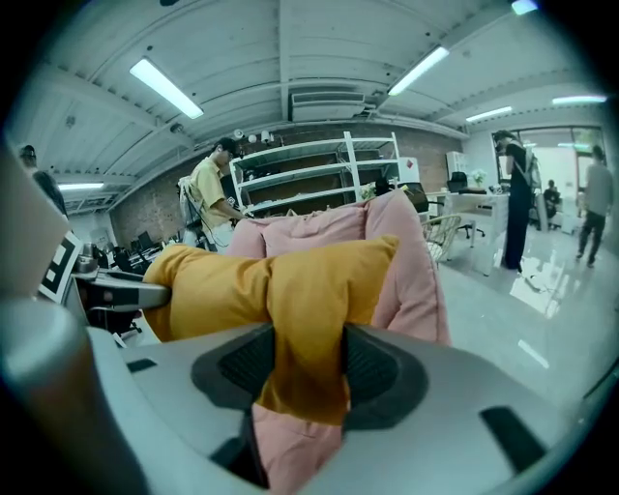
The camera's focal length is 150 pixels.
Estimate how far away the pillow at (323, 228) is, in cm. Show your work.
Actual span ≈ 34.8 cm
Endpoints: (264, 239), (364, 221)
Span in the image = √((364 − 264)² + (239 − 221)²) = 102 px
Depth = focal length × actual span / span in the image = 150 × 34.8 / 102 = 51.2 cm
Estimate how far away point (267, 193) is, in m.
2.662
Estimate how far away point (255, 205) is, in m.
2.226
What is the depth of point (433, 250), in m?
0.766
